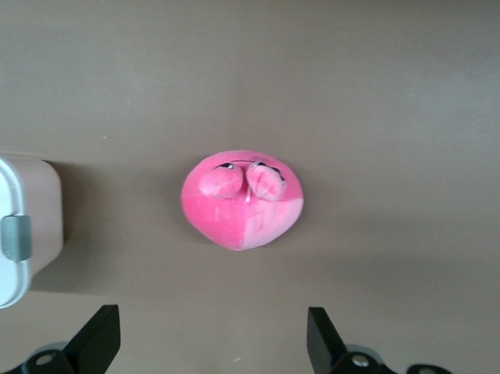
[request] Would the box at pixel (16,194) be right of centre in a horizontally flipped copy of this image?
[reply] yes
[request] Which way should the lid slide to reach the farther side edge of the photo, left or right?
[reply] right
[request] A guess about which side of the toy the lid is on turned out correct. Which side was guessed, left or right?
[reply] left
